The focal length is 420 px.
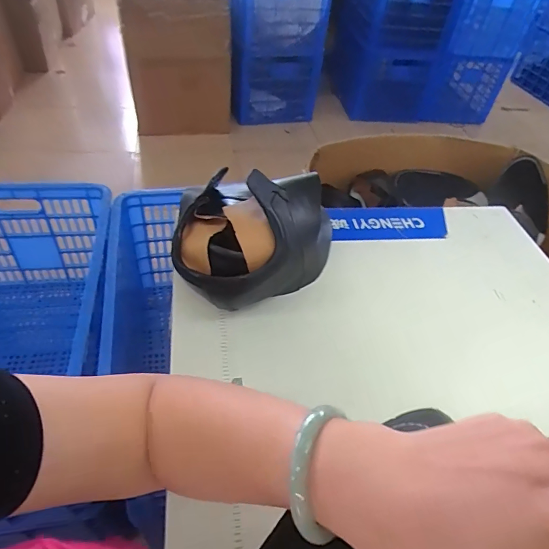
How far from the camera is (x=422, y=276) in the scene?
57.3 centimetres

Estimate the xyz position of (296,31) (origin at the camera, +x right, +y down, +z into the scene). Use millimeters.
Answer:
(110, -1220, 2101)

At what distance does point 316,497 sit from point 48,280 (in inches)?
41.35

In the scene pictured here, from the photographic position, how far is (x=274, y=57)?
2217mm

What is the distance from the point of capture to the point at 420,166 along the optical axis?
1.179 meters

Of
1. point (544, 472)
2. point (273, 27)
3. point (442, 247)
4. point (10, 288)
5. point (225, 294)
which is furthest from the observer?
point (273, 27)

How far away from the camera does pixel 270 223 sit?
45.3 cm

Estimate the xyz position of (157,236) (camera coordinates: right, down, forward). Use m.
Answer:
(-0.281, -0.090, 1.006)

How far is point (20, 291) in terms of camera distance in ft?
3.440

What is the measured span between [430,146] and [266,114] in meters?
1.543

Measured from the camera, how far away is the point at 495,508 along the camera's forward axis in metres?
0.149

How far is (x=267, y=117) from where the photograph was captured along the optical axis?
2502 mm

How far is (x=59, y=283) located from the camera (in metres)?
1.060

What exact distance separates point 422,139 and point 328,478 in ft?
3.644

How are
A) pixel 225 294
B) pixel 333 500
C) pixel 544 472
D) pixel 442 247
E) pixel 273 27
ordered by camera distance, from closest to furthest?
1. pixel 544 472
2. pixel 333 500
3. pixel 225 294
4. pixel 442 247
5. pixel 273 27

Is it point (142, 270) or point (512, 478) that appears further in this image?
point (142, 270)

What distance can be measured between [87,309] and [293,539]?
3.185ft

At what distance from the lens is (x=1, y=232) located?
3.123 ft

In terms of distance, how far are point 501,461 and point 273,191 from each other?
0.371m

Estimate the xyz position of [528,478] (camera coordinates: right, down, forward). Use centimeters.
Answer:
(9.2, 7.4, 15.3)

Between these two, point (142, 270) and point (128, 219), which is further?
point (142, 270)

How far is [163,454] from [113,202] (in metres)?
0.728

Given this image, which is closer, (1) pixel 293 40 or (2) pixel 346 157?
(2) pixel 346 157
